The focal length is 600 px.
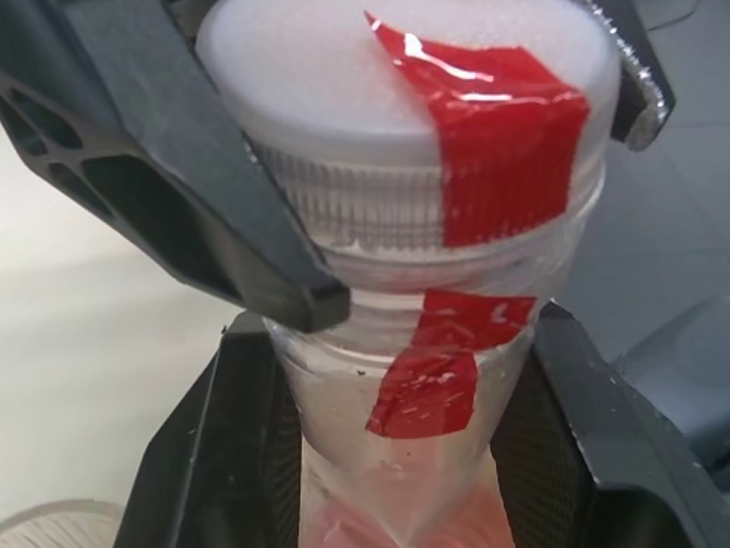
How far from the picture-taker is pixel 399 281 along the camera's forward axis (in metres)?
0.05

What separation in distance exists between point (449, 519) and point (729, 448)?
0.41 metres

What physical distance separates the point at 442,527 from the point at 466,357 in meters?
0.04

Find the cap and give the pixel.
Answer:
[415, 85]

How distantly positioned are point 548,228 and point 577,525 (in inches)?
1.14

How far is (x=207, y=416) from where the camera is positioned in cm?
6.1

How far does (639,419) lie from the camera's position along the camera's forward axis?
0.06m

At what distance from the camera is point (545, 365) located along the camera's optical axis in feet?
0.21

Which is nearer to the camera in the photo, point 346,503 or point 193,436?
point 193,436

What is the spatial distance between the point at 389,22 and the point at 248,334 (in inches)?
1.45

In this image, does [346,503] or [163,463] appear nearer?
[163,463]

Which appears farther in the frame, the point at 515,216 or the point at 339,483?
the point at 339,483

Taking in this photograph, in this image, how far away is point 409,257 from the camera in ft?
0.17

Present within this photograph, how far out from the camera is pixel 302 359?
2.41 inches

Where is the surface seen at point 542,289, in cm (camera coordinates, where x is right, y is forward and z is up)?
(1.7, 5.9, -0.1)

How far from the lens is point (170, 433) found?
0.202 ft

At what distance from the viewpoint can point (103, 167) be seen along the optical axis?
6.1 centimetres

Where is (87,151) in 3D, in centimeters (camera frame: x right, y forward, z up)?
(-2.8, 5.8, 1.2)
